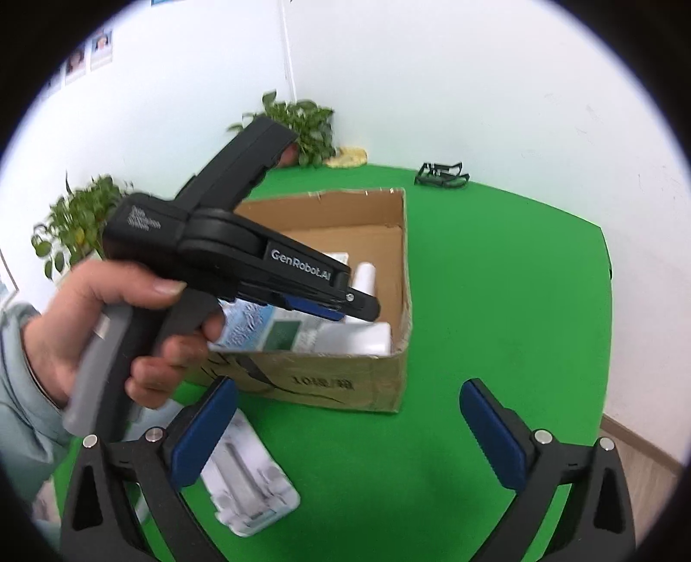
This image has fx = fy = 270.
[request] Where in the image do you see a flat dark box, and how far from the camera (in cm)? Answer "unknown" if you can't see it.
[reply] unknown
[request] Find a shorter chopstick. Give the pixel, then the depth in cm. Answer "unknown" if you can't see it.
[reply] unknown
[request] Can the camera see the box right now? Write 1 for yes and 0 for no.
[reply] 1
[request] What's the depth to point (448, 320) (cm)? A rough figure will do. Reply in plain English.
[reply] Point (448, 320) sits about 29cm away.
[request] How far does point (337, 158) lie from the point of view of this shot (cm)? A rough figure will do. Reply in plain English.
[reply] Around 106cm.
